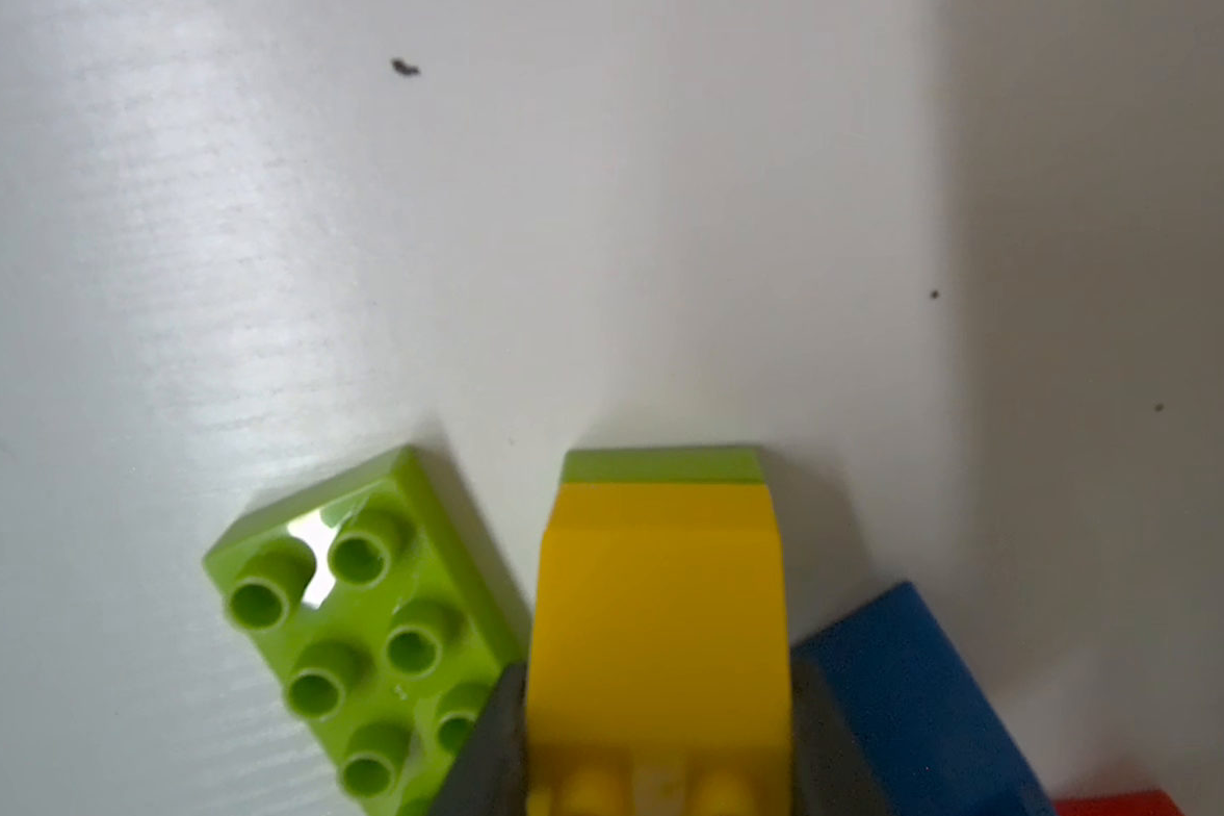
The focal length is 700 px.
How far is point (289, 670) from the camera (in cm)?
10.8
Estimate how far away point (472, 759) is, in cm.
7.7
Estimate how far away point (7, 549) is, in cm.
10.6
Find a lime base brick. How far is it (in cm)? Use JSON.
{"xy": [347, 581], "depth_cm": 10.0}
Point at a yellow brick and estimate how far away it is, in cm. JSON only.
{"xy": [659, 737], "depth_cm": 8.1}
